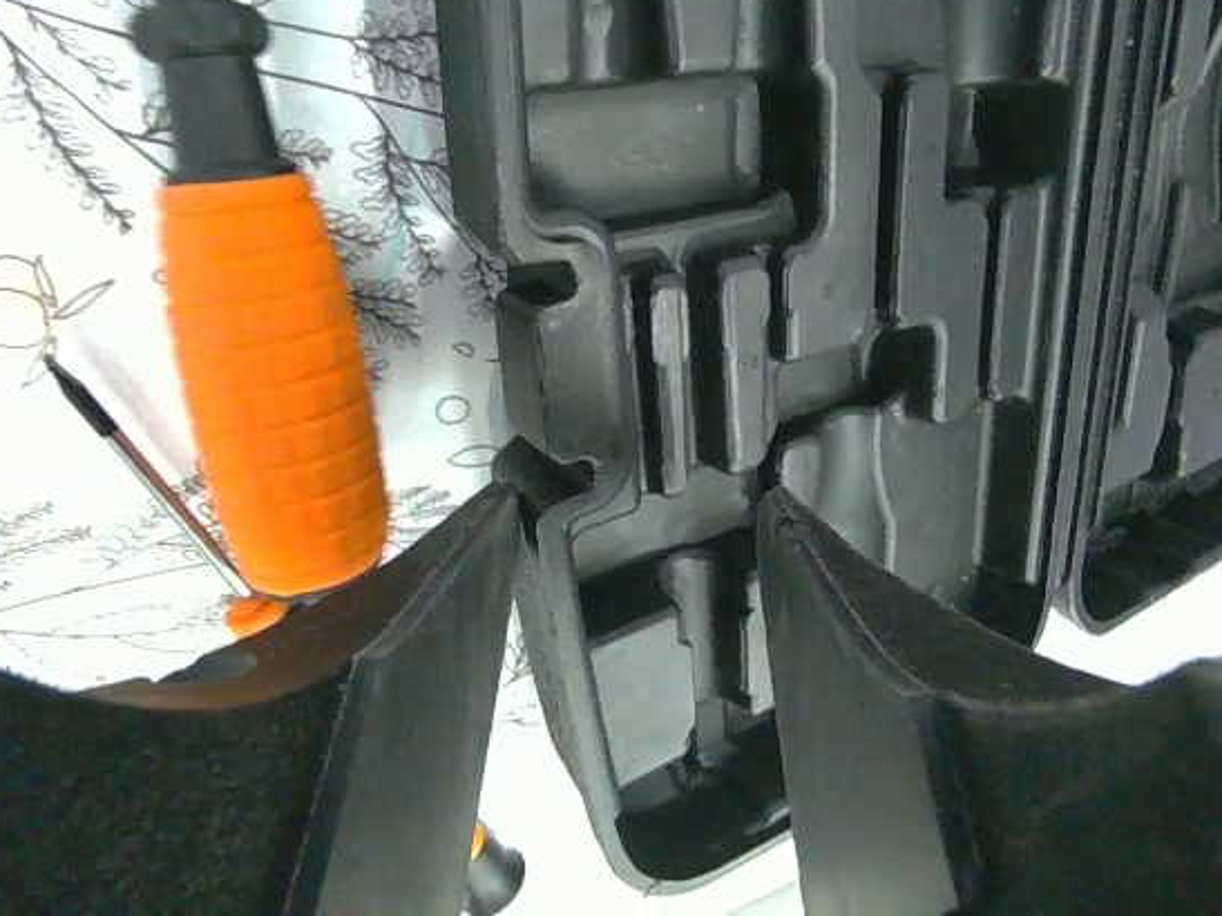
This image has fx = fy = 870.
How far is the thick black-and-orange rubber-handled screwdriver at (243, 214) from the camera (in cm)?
11.2
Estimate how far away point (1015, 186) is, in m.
0.191
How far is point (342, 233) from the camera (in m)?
0.143
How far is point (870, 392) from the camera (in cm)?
19.9
